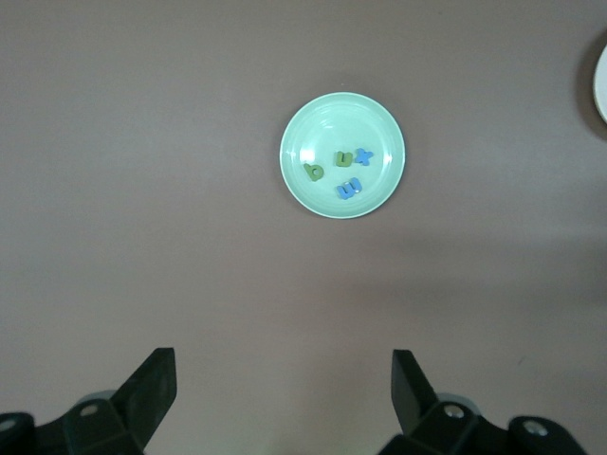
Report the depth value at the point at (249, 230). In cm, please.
63

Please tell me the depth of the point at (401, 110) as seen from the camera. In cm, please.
60

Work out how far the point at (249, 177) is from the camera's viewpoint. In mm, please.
622

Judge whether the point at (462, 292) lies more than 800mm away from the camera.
No.

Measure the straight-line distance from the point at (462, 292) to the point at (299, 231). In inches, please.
12

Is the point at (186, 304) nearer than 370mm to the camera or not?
No.

